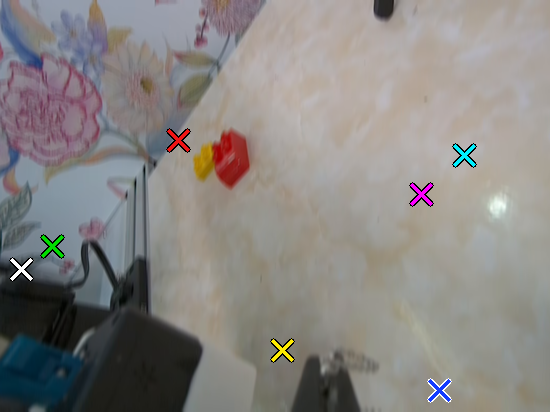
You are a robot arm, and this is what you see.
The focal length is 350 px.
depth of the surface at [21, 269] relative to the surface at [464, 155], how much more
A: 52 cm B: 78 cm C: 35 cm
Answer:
A
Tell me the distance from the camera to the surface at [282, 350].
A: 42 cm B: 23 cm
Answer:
B
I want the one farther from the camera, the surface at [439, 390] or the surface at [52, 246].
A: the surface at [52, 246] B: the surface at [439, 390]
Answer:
A
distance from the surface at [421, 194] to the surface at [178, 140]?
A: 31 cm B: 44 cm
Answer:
B
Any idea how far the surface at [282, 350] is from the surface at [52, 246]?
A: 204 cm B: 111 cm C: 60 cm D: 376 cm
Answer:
C
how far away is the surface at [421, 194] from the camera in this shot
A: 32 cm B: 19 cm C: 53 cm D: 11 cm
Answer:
B
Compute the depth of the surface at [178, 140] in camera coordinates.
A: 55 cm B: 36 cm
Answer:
A
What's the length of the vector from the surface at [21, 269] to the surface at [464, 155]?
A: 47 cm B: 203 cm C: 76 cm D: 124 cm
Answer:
C
